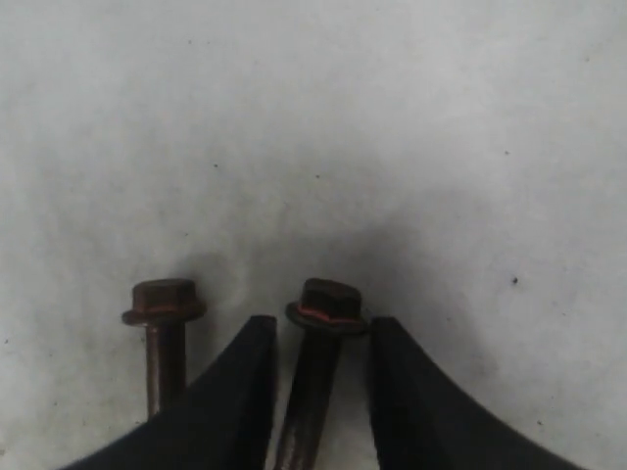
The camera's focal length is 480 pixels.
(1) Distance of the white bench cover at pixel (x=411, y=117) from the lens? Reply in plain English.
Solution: The camera is 0.125 m from the white bench cover at pixel (x=411, y=117).
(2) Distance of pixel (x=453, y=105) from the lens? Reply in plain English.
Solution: The camera is 0.123 m from pixel (x=453, y=105).
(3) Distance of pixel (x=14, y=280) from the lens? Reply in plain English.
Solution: The camera is 0.142 m from pixel (x=14, y=280).
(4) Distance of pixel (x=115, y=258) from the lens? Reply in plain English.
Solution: The camera is 0.137 m from pixel (x=115, y=258).
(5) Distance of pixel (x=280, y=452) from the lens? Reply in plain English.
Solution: The camera is 0.113 m from pixel (x=280, y=452).
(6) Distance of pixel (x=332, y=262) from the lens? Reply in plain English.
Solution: The camera is 0.126 m from pixel (x=332, y=262).
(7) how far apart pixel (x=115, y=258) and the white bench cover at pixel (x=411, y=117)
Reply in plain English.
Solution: It comes to 0.090 m.
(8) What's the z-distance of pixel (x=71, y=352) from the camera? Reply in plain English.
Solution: 0.138 m.
